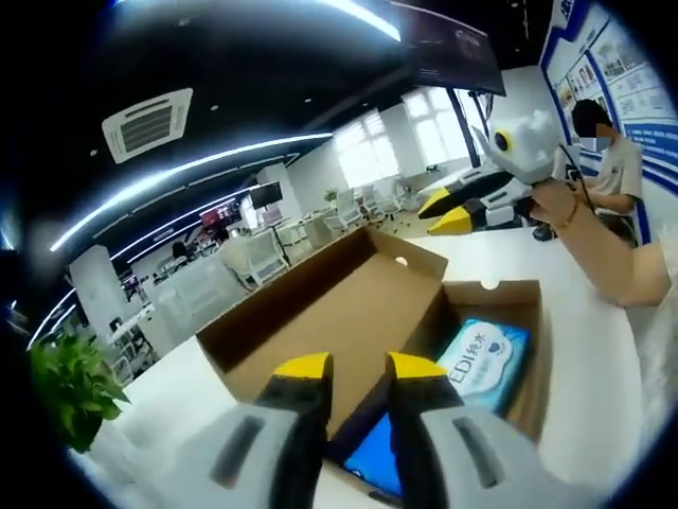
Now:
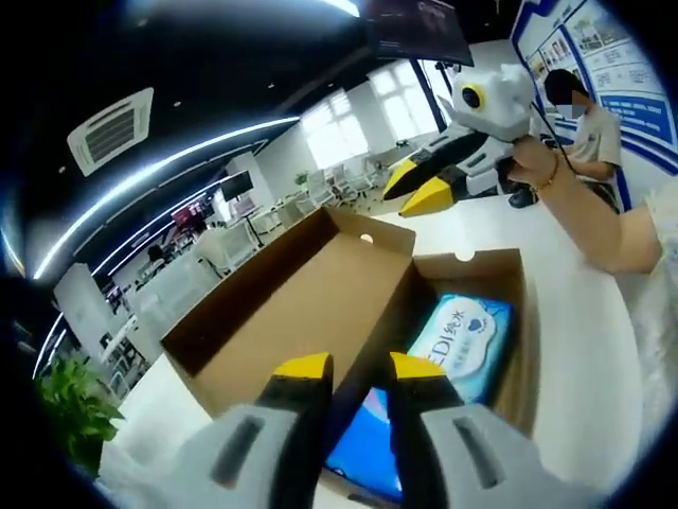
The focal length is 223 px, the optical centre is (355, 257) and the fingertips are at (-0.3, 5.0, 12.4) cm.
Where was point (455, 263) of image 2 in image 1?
[480, 291]
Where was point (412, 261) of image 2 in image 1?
[442, 286]
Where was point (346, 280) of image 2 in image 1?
[381, 299]
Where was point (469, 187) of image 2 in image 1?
[488, 219]
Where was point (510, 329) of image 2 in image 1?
[525, 353]
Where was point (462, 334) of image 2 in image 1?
[482, 355]
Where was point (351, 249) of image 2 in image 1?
[386, 271]
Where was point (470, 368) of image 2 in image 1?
[487, 385]
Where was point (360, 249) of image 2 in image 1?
[395, 271]
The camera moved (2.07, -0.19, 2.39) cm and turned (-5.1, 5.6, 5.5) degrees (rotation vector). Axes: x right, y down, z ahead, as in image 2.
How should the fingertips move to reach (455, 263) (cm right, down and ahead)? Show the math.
Same point in image 1: (480, 291)
Lens distortion: too large to triangulate
Depth ≈ 27.7 cm
Right of the camera ≈ 13.3 cm
Down from the camera ≈ 0.7 cm
Offset = (right, down, depth) - fingertips = (13.3, 0.7, 27.7) - (-0.3, 5.0, 12.4) = (13.6, -4.3, 15.3) cm
Between the fingers? no
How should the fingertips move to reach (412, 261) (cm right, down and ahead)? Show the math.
Same point in image 1: (442, 286)
Lens distortion: small
With the camera's turn undone = (442, 286) rotated by (5.1, -5.6, -5.5) degrees = (419, 258)
Shift in x = 419 - 412 = 7 px, too small to triangulate
Depth ≈ 30.4 cm
Right of the camera ≈ 8.0 cm
Down from the camera ≈ 0.5 cm
Offset = (right, down, depth) - fingertips = (8.0, 0.5, 30.4) - (-0.3, 5.0, 12.4) = (8.3, -4.5, 18.0) cm
Between the fingers? no
